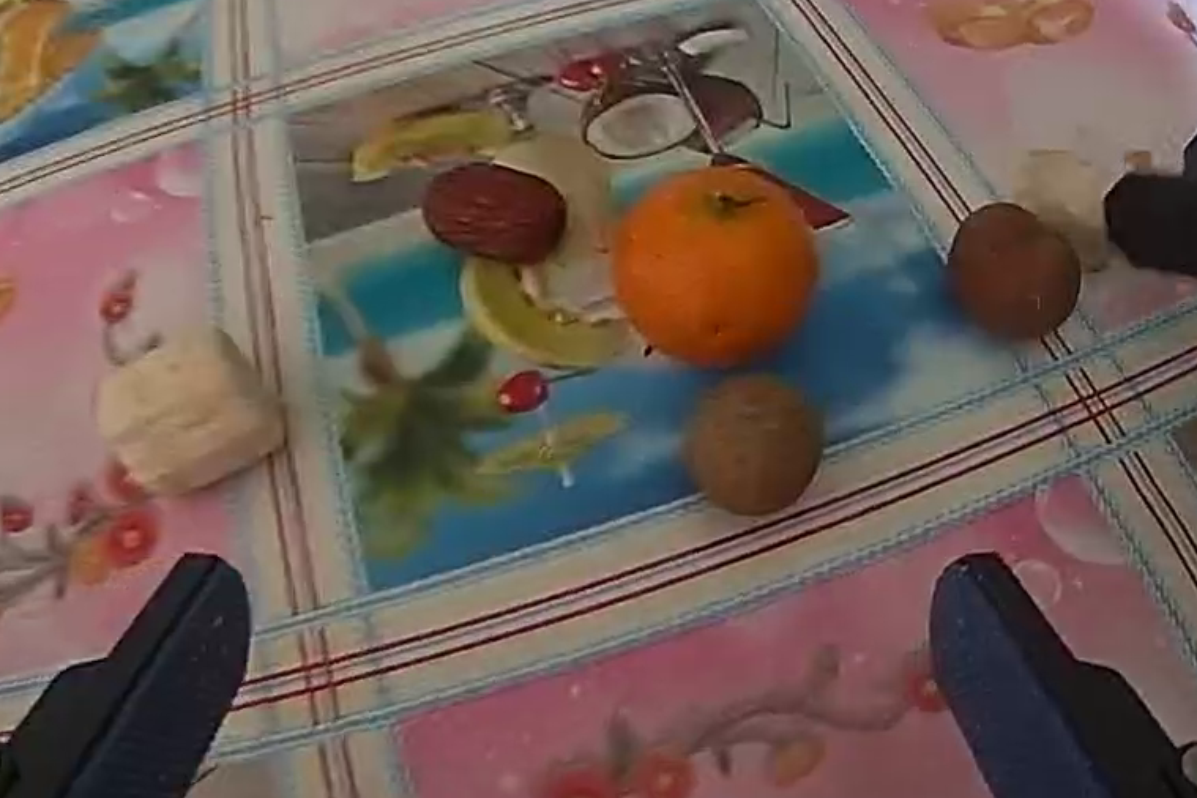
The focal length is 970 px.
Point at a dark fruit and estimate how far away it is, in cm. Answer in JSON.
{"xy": [486, 213], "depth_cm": 17.6}
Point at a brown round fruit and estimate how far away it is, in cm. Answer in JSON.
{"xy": [1011, 270], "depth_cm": 15.0}
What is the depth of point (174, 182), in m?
0.206
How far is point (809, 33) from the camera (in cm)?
22.0
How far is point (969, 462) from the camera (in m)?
0.149
